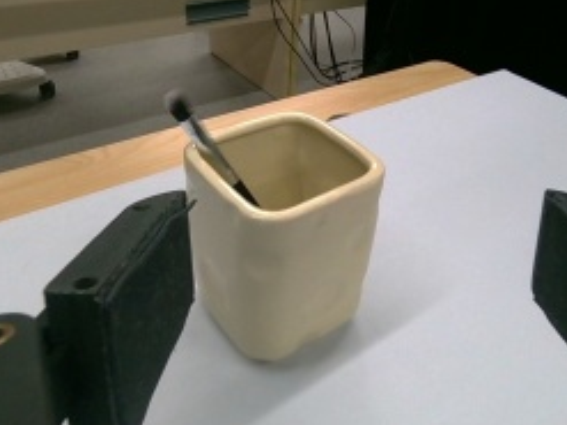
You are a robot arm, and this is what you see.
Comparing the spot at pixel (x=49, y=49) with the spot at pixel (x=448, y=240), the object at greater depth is the spot at pixel (x=49, y=49).
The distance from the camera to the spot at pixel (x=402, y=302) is 31.8 centimetres.
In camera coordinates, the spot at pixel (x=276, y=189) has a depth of 30.2 centimetres.
